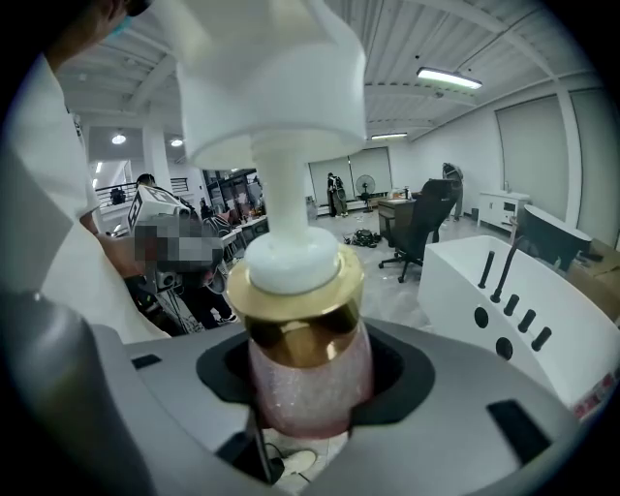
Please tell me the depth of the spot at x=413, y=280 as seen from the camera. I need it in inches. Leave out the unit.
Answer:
56.0
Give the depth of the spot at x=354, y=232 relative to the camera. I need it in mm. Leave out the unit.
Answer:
3382
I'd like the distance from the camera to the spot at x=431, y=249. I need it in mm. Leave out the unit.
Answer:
898
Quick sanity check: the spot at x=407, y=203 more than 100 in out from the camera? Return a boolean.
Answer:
False
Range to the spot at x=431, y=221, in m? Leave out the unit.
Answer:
1.087
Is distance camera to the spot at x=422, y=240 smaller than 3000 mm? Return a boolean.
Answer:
True
